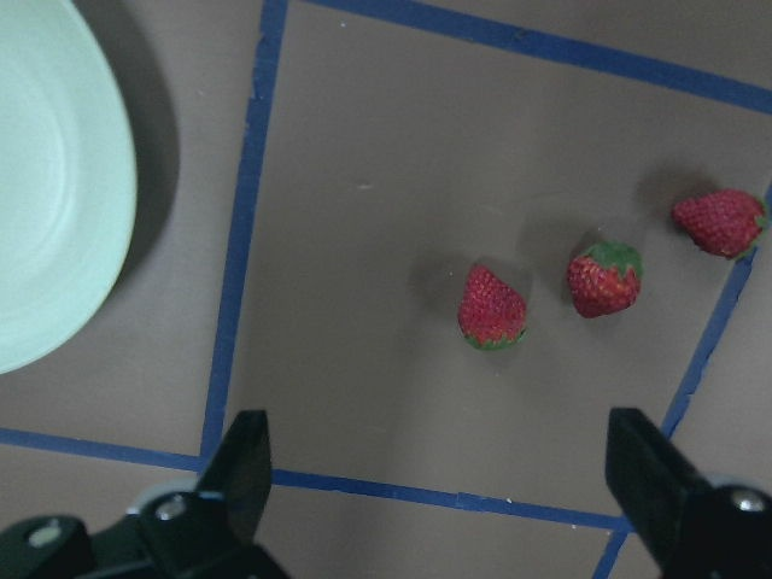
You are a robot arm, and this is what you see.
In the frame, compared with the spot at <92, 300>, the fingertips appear lower.
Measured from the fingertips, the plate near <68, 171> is 19 centimetres away.
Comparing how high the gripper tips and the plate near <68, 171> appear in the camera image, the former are lower.
